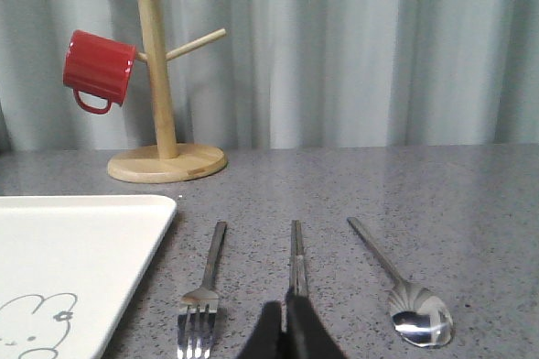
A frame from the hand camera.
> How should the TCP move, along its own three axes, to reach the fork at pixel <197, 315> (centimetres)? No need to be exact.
The fingertips will meet the fork at pixel <197, 315> after a gripper-frame move of 5 cm to the left, 8 cm down and 13 cm forward.
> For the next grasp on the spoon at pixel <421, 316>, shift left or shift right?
I'd say right.
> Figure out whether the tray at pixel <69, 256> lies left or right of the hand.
Hmm, left.
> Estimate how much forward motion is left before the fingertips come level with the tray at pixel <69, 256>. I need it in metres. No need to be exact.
0.22 m forward.
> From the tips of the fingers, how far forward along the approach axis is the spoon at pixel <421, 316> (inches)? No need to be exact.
The spoon at pixel <421, 316>: 5 in.
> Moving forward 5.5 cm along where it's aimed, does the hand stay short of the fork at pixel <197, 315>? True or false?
true
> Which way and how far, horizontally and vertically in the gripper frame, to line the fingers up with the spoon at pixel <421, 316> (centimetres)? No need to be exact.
In the gripper's own frame, pointing the fingers straight at the spoon at pixel <421, 316> calls for a shift of 8 cm to the right and 8 cm down.
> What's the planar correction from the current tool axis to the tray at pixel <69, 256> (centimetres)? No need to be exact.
Aligning the claw with the tray at pixel <69, 256> in the end effector's frame takes 17 cm to the left and 9 cm down.
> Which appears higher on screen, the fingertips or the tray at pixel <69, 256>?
In the image, the tray at pixel <69, 256> appears higher than the fingertips.
